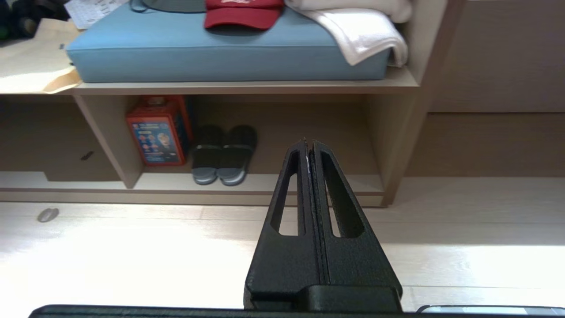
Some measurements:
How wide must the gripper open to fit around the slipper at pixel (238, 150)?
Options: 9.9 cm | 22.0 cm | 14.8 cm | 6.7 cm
9.9 cm

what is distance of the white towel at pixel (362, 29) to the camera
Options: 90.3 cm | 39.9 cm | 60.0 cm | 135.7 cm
60.0 cm

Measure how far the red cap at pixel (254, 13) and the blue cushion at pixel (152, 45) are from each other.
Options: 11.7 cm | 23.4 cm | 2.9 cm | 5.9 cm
23.4 cm

